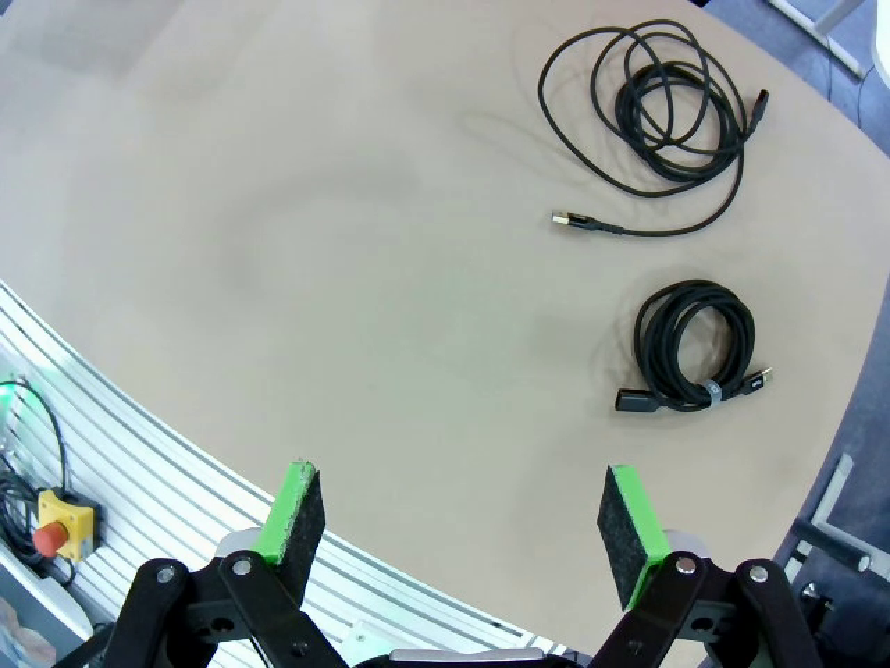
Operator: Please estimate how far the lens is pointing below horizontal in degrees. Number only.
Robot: 87
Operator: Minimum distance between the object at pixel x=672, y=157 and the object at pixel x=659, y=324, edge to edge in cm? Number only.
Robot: 4.1
